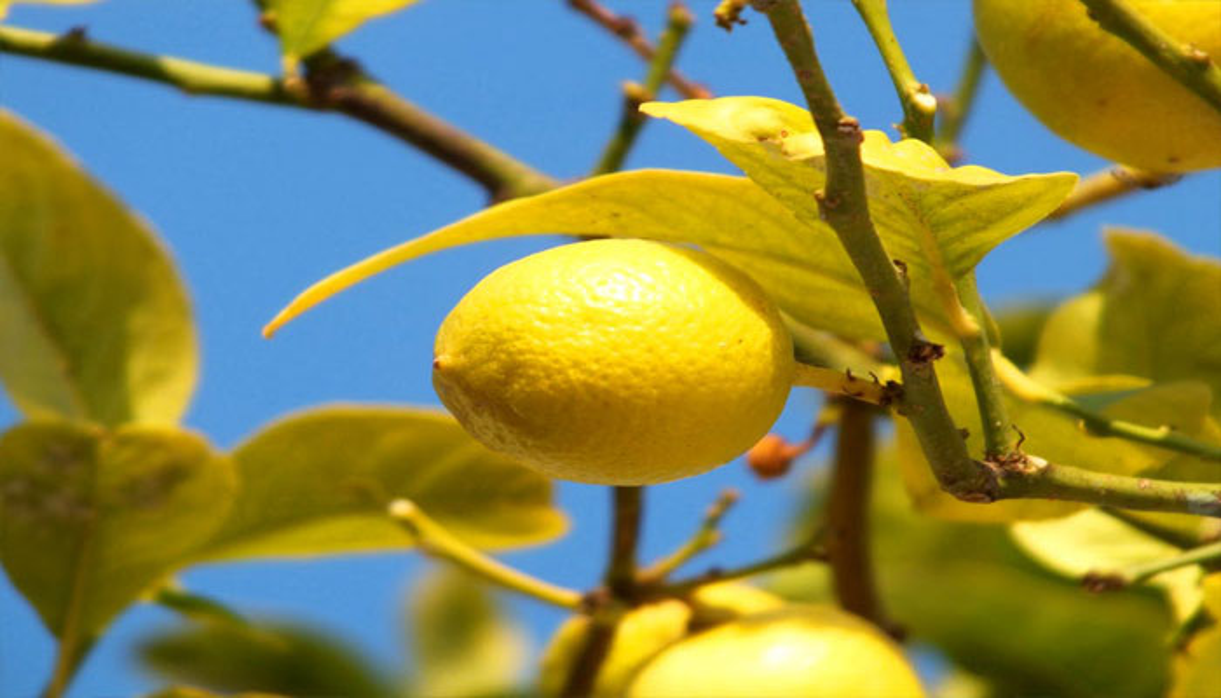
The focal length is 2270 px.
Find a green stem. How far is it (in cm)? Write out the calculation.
Pixel: (475, 557)
Edges: (389, 512), (576, 608)
Apparent size = √((576 - 389)² + (608 - 512)²) = 210 px
Actual size ≈ 5.5 cm
Depth = focal length · actual size / apparent size = 2270 · 5.5 / 210 = 59.5 cm
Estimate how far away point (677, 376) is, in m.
0.429
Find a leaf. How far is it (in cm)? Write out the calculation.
Pixel: (667, 217)
Edges: (306, 290), (934, 306)
Apparent size = √((934 - 306)² + (306 - 290)²) = 628 px
Actual size ≈ 12.9 cm
Depth = focal length · actual size / apparent size = 2270 · 12.9 / 628 = 46.6 cm
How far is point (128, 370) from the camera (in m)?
0.634
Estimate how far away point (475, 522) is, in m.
0.627
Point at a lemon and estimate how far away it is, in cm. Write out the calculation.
Pixel: (614, 362)
Edges: (433, 362), (792, 365)
Apparent size = √((792 - 433)² + (365 - 362)²) = 359 px
Actual size ≈ 6.8 cm
Depth = focal length · actual size / apparent size = 2270 · 6.8 / 359 = 43.0 cm
